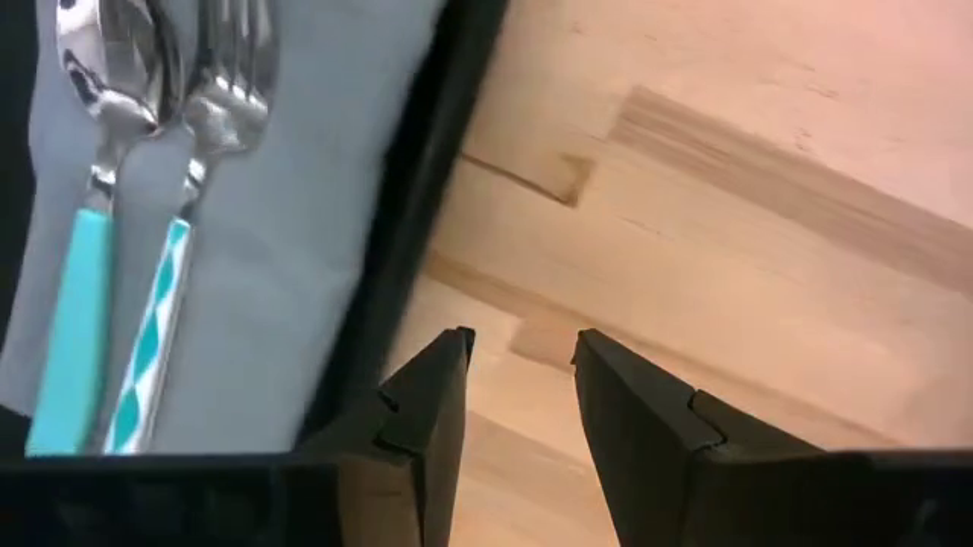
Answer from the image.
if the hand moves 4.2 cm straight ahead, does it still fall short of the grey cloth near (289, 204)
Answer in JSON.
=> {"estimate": true}
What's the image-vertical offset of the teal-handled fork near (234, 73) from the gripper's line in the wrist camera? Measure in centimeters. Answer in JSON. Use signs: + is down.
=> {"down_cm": -6}
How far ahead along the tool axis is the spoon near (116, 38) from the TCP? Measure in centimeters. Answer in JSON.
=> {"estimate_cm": 8}
